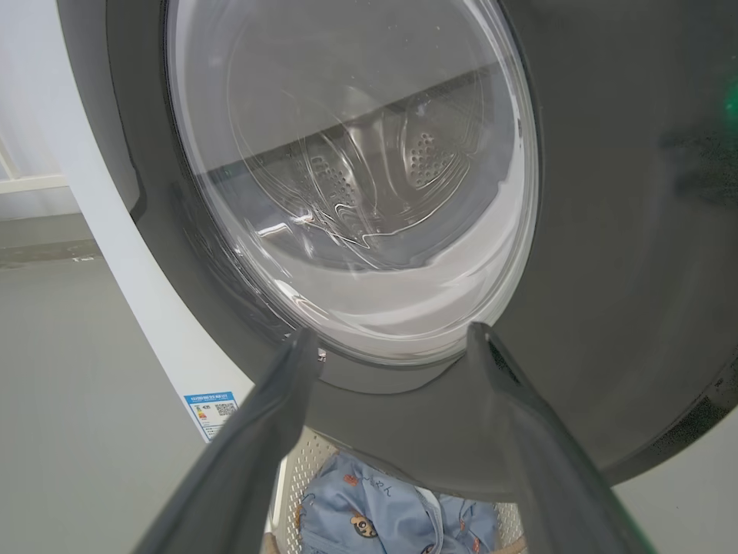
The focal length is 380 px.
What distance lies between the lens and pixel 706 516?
0.438 m

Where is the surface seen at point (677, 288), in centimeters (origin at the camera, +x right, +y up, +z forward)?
(10.3, -0.4, 11.7)

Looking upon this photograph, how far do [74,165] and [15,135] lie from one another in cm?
112.6

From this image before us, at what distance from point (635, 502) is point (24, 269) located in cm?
163.0

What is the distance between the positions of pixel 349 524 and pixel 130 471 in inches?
14.75

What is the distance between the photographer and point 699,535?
16.66 inches

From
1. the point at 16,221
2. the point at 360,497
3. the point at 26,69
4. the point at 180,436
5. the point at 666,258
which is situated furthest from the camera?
the point at 16,221

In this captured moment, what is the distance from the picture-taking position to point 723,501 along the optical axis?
17.70 inches

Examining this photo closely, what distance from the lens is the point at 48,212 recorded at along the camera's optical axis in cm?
137.2

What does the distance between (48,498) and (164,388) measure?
22.0cm

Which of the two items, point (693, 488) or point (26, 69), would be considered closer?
point (26, 69)

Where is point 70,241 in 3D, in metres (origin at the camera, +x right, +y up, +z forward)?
(-0.924, 0.111, 1.227)

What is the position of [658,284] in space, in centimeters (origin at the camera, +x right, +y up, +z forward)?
(10.0, -0.3, 12.2)

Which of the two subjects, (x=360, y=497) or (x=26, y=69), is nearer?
(x=26, y=69)

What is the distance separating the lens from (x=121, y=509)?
0.547 m

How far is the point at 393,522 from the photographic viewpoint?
425mm

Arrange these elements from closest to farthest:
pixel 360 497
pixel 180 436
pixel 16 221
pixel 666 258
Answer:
pixel 666 258, pixel 360 497, pixel 180 436, pixel 16 221

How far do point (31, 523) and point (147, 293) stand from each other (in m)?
0.404

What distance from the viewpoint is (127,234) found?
40.7 cm

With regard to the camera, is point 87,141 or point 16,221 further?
point 16,221

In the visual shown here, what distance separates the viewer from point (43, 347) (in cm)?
88.4

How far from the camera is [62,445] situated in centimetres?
65.1

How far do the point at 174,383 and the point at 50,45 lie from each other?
1.294ft
